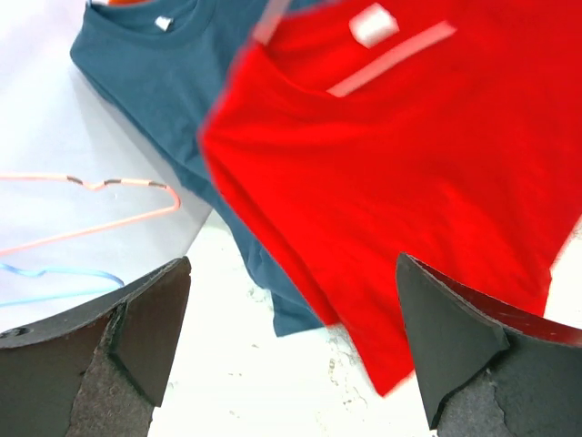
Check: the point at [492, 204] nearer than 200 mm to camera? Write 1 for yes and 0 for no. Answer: 0
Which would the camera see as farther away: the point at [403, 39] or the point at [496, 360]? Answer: the point at [403, 39]
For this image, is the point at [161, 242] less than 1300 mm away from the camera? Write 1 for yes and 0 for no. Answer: 1
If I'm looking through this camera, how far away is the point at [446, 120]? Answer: 300 mm
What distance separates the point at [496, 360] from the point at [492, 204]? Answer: 310 mm
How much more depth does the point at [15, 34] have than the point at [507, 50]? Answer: 223 mm
